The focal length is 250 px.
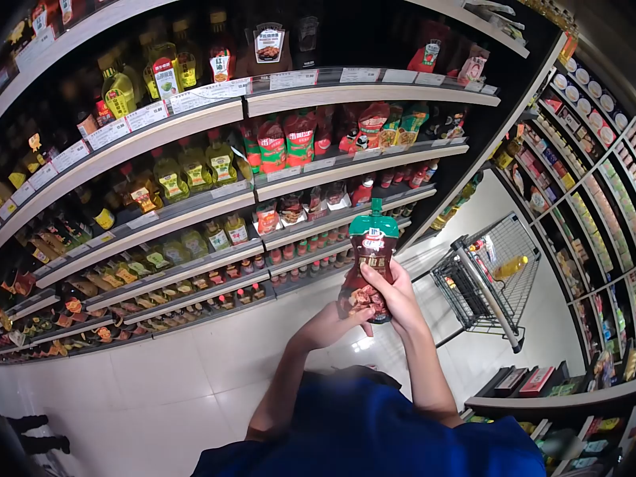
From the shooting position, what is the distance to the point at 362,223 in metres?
0.363

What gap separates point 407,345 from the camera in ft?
1.191

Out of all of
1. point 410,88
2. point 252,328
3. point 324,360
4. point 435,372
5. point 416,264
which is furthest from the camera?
point 416,264

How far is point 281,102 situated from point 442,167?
976mm

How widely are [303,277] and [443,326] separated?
1215 mm

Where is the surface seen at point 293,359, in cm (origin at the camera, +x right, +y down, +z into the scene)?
(-4.1, 19.4, 35.6)

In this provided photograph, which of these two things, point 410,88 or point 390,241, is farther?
point 410,88

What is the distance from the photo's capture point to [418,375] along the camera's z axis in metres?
0.349

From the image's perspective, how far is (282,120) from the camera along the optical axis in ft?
1.691

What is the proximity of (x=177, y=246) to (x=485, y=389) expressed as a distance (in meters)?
2.342

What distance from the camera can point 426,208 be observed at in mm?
1339

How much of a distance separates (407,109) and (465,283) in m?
0.853

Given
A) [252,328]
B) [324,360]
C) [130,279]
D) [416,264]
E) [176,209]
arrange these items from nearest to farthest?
[176,209]
[130,279]
[252,328]
[324,360]
[416,264]

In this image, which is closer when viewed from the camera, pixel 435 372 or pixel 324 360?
pixel 435 372

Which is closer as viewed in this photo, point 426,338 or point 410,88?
point 426,338

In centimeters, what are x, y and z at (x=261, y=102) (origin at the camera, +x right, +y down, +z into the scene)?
(-10.5, -24.6, 38.6)

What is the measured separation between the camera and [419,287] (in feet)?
6.121

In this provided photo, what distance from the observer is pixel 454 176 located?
105.9 cm

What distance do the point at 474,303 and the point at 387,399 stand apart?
2.871 ft

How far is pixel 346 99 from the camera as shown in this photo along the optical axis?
1.464 ft

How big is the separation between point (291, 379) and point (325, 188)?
29.12 inches

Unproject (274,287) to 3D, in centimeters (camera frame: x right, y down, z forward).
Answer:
(-27.6, 31.0, 151.2)

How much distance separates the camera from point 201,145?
0.557 meters
